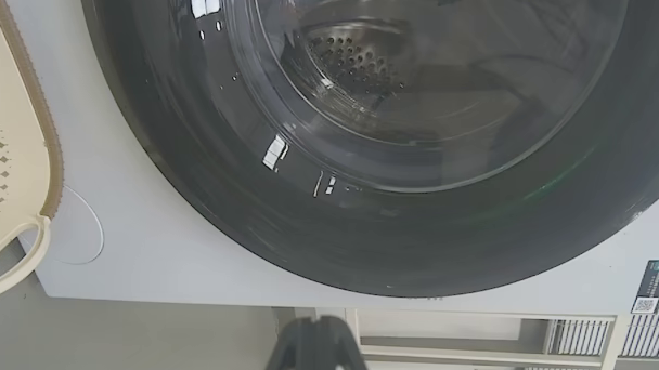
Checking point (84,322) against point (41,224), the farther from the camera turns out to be point (84,322).
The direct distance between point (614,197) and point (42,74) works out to 459 millimeters.
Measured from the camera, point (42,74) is 442 millimeters away.
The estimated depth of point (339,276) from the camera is 452 millimeters.
